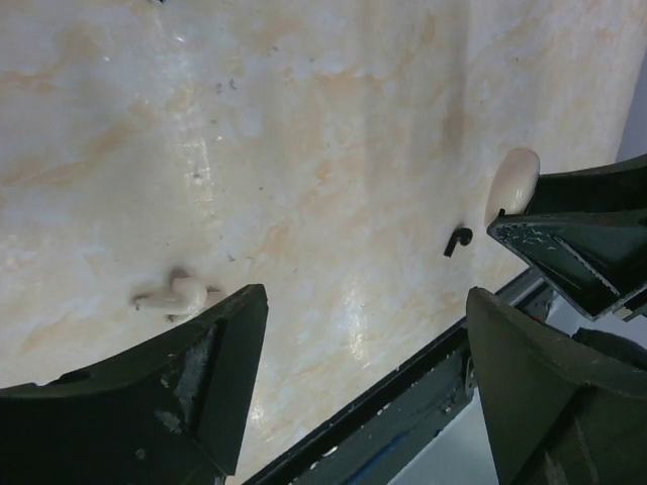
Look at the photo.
Query: Let me know the depth of the surface at <197, 263>. Give it in inches. No need to be exact.
Result: 9 in
Query: Let me know the depth of the surface at <303, 189>. Give it in inches. No need to be exact.
Result: 10 in
Query: Let me know the depth of the surface at <238, 35>. Give it in inches. No need to be exact.
Result: 8 in
